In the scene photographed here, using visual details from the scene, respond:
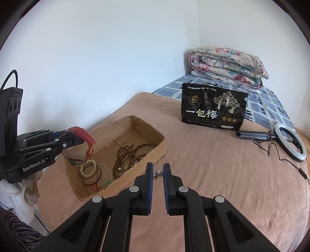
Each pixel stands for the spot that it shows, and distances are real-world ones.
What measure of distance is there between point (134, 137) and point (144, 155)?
0.300 ft

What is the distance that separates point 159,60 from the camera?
67.4 cm

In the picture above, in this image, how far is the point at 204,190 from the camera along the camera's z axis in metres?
0.241

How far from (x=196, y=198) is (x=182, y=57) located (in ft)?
3.642

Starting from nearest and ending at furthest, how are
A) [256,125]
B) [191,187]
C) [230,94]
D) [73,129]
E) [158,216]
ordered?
[73,129] < [158,216] < [191,187] < [230,94] < [256,125]

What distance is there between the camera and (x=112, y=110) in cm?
53.6

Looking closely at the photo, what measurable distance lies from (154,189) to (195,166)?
0.403ft

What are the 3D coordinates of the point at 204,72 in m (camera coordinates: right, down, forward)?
(0.435, -0.556, 0.899)

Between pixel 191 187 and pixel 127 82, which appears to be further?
pixel 127 82

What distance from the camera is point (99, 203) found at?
0.196 feet

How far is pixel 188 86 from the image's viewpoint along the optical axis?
359 mm

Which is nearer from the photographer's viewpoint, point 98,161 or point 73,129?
point 73,129

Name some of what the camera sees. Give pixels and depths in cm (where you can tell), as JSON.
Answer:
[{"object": "bracelets", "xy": [90, 170]}, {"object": "bead necklaces", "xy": [127, 155]}, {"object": "bed", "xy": [212, 174], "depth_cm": 26.9}, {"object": "small bead earring", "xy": [159, 172]}, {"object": "cardboard box", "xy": [139, 128], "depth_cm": 38.5}]

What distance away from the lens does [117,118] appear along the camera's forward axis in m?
0.489

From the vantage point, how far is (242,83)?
76.1 centimetres

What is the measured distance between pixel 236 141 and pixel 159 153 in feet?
0.901

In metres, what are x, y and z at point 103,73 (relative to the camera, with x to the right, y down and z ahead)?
(-0.221, -0.261, 0.422)

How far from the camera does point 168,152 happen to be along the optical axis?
1.117ft
